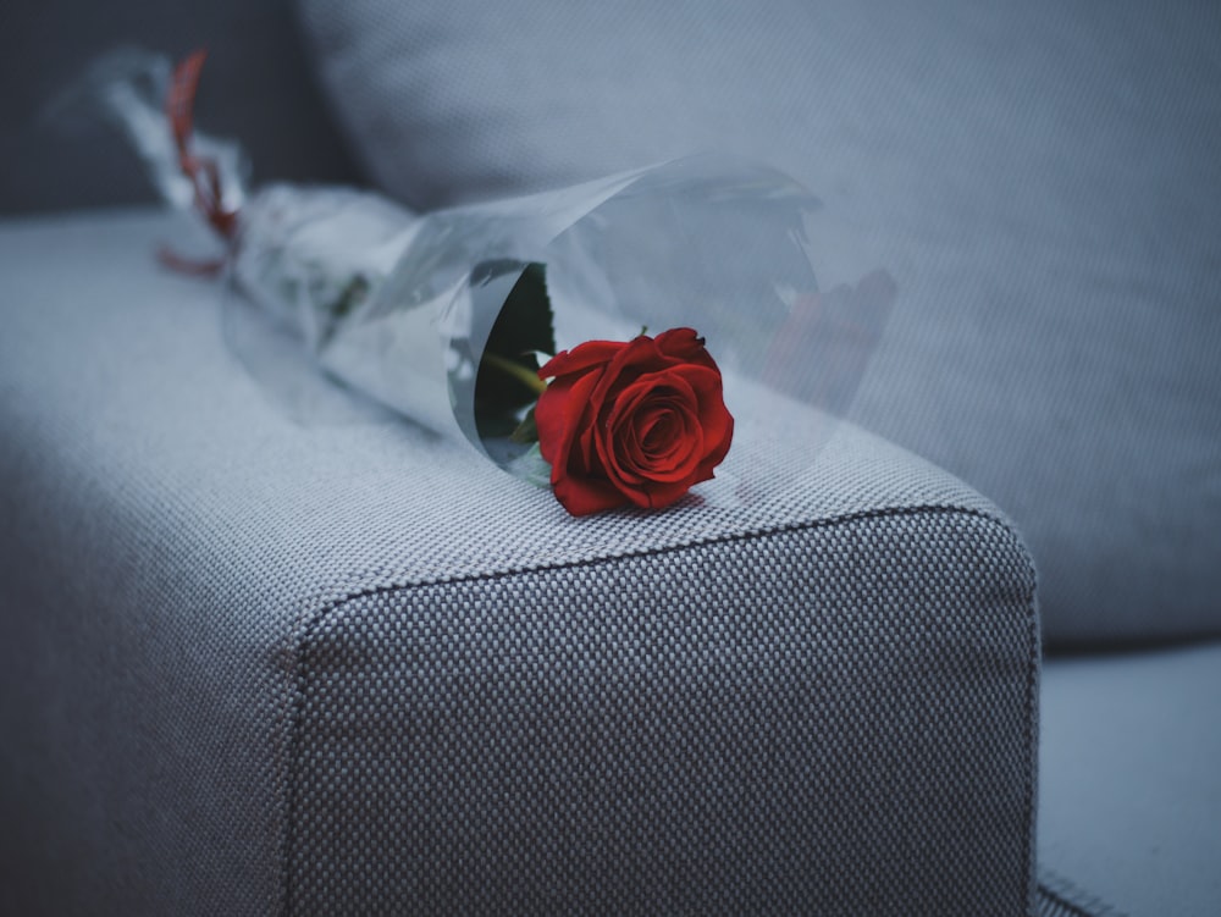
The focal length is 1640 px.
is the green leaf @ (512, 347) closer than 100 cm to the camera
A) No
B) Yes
B) Yes

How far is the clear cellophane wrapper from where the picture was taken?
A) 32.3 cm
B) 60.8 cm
B) 60.8 cm

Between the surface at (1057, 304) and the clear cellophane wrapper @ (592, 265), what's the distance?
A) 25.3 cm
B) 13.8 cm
A) 25.3 cm

